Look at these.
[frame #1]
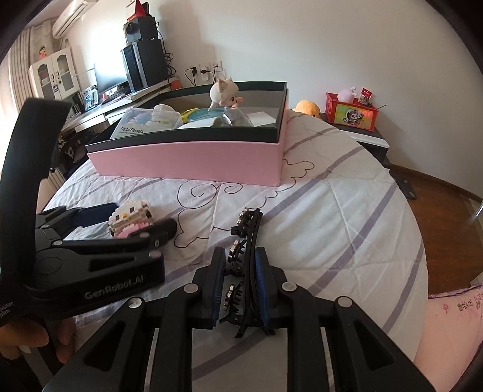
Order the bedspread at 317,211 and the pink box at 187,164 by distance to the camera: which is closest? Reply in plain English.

The bedspread is nearer the lens.

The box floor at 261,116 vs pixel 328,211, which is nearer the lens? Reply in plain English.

Going with pixel 328,211.

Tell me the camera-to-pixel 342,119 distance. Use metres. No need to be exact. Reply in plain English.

Around 0.92 m.

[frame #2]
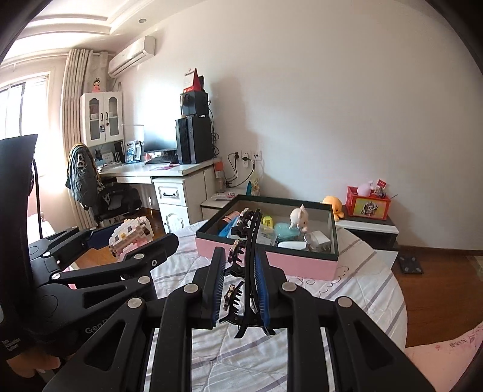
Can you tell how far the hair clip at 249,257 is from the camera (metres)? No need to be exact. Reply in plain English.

Roughly 0.11 m.

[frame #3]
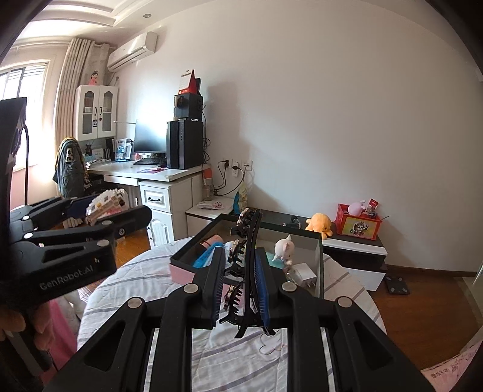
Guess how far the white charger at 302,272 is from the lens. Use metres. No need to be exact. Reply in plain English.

Depth: 0.34 m.

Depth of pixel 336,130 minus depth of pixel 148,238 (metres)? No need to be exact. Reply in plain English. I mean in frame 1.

That's about 0.12 m.

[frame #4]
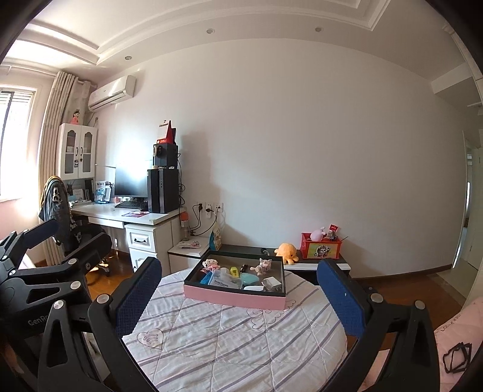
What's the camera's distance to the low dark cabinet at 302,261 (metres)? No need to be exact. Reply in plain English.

I'd estimate 1.37 m.

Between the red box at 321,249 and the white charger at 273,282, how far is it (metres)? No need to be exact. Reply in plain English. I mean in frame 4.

roughly 1.03 m

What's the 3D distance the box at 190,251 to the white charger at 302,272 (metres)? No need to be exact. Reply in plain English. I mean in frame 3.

I get 0.24 m.

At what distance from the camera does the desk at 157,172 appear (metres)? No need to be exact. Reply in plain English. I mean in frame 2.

It's 1.26 m away.

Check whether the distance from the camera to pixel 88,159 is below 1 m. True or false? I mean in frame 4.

false

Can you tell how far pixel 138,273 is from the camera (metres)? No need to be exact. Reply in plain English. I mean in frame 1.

About 0.09 m from the camera.

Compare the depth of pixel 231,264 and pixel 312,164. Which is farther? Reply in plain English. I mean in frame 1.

Pixel 312,164, by depth.

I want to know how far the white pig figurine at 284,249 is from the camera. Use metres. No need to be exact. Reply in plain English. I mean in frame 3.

I'd say 0.35 m.

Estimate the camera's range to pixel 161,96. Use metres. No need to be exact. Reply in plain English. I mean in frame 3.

Looks like 1.54 m.

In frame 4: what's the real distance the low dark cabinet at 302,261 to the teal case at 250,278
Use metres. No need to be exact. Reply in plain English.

Estimated: 0.98 m.

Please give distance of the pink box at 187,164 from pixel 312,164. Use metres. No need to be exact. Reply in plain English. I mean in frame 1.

I get 0.13 m.

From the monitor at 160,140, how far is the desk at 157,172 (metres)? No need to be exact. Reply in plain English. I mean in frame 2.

~0.54 m

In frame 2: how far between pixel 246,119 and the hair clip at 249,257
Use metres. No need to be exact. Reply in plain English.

It's about 1.50 m.

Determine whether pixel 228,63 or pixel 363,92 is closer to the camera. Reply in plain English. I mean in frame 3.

It looks like pixel 363,92 is nearer.

